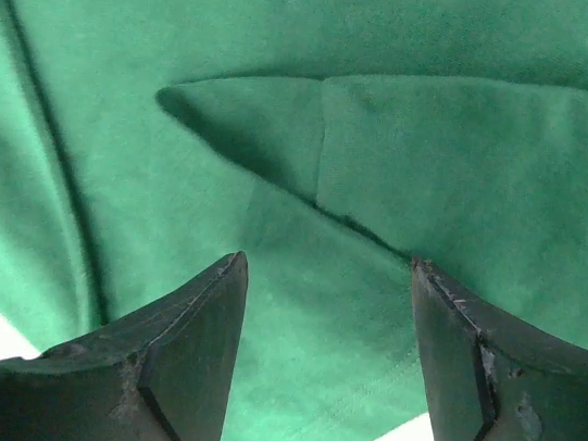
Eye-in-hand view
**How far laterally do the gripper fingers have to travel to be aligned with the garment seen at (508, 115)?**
5.1 cm right.

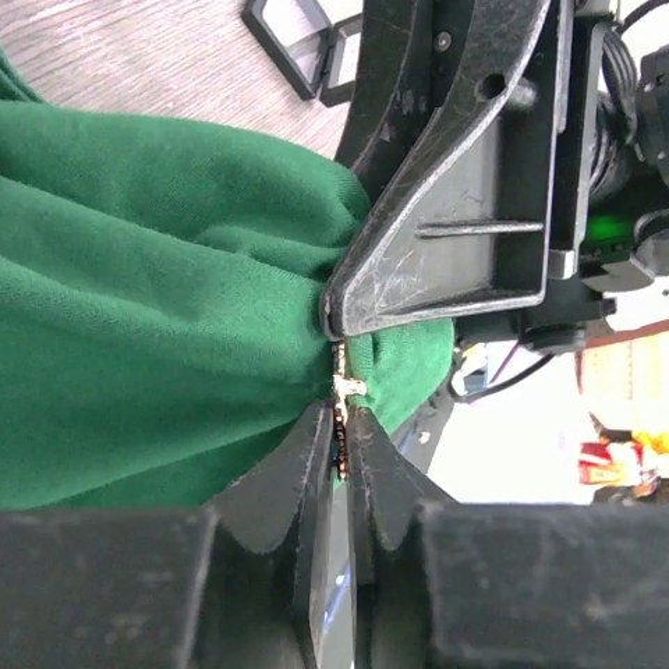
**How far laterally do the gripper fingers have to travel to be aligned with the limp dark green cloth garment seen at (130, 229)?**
4.5 cm left.

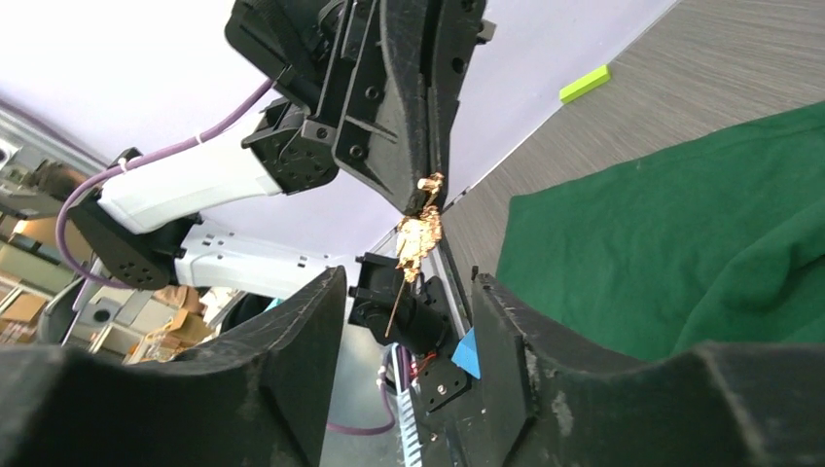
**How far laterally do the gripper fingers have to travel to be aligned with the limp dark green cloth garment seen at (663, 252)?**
23.8 cm right.

